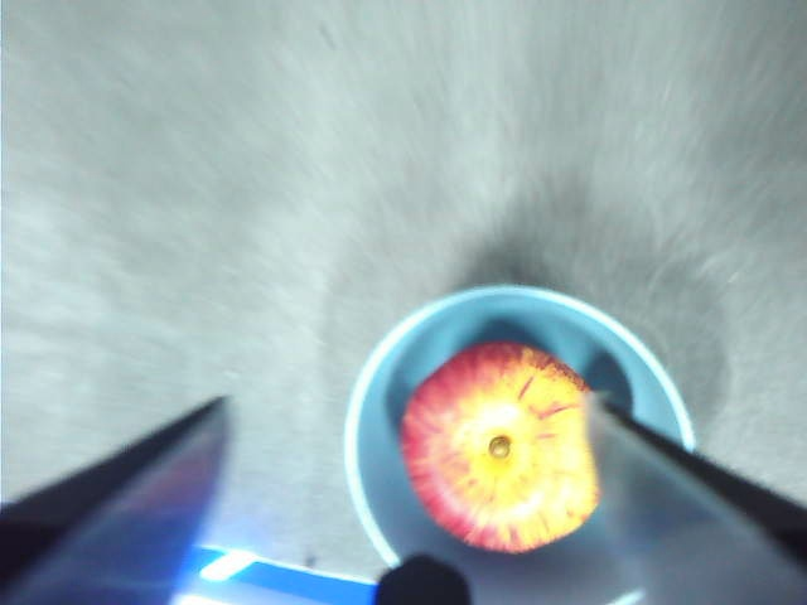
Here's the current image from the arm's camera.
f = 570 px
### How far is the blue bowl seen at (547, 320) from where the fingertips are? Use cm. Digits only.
10.7

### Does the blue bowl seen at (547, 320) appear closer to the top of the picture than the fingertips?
yes

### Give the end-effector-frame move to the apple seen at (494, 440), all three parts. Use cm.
2.8 right, 4.1 down, 4.7 forward

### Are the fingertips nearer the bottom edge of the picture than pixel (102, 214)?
yes

